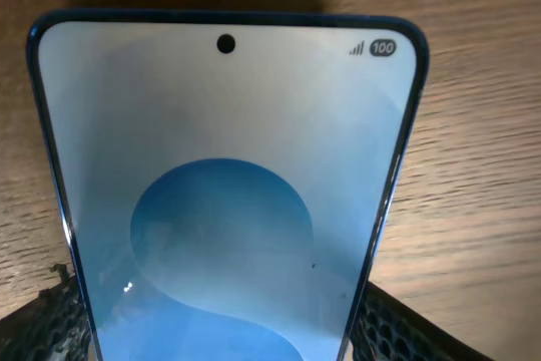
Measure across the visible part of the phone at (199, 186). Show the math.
Actual size: about 7.5 cm
Edges: (55, 184), (392, 189)
Size in pixels = sqrt((392 - 55)^2 + (189 - 184)^2) = 337 px
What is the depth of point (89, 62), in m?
0.062
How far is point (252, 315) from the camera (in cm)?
8.7
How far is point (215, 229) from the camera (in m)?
0.077
